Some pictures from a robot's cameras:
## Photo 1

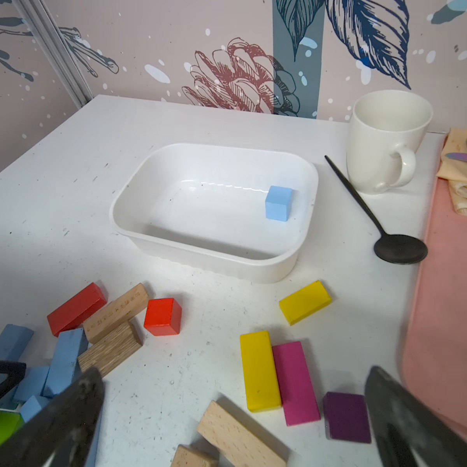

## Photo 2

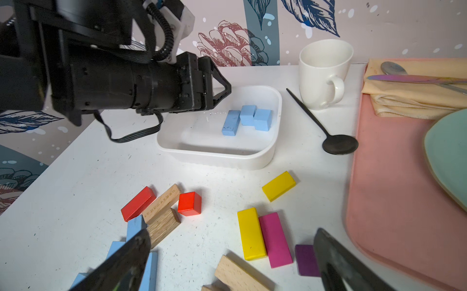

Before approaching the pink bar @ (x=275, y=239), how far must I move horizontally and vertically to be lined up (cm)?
5.8 cm to the right and 12.1 cm down, roughly.
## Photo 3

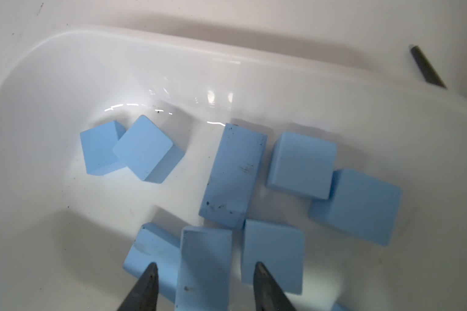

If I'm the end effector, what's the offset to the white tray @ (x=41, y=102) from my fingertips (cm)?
Go 10.5 cm to the left, 5.8 cm up and 6.7 cm forward.
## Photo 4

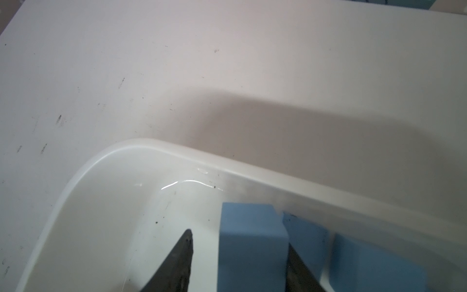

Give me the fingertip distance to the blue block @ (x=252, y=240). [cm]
I'd put it at 2.8 cm.
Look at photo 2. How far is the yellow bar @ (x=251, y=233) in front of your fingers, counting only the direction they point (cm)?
8.7 cm from the fingertips.
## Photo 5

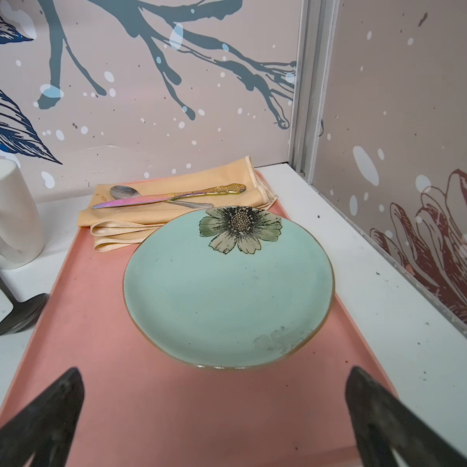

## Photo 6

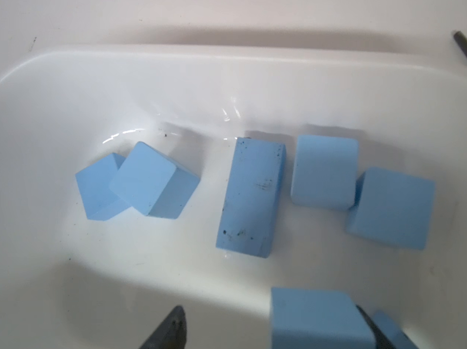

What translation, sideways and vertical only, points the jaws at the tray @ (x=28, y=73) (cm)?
I'd say 11.4 cm to the left and 7.6 cm up.
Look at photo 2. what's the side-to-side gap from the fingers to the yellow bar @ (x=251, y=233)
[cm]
Around 2.5 cm to the right.
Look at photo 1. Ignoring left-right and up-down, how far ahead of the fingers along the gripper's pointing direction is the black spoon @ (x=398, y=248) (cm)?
18.8 cm ahead.
